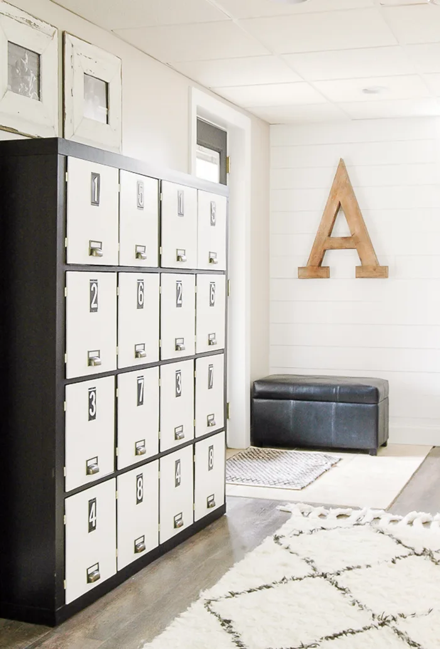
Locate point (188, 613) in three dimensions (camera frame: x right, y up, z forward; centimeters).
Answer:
(-11, -100, 289)

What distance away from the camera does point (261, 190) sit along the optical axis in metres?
6.27

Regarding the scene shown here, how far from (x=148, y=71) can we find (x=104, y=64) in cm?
55

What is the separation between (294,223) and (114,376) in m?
3.54

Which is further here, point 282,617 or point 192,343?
point 192,343

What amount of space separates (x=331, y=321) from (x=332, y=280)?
0.31m

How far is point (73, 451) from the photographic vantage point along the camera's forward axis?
9.44 feet

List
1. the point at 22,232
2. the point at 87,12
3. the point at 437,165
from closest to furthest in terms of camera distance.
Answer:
the point at 22,232
the point at 87,12
the point at 437,165

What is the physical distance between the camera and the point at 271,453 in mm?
5719

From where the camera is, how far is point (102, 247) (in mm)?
3029

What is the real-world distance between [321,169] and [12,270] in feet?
12.7

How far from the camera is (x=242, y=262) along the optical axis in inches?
233

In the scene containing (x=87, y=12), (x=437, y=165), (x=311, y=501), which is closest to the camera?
(x=87, y=12)

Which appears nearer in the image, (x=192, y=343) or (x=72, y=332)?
(x=72, y=332)

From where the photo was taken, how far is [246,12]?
3.71 meters

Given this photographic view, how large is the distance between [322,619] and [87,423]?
1.05 metres

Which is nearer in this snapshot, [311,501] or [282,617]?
[282,617]

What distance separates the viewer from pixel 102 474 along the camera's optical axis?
3.06 m

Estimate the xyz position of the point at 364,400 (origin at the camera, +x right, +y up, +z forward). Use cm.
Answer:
(98, -52, 569)

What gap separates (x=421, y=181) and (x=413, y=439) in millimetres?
1882

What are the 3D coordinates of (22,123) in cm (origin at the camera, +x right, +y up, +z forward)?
(-78, 79, 331)

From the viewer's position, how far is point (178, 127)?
482 centimetres

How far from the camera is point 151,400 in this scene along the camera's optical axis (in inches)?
135
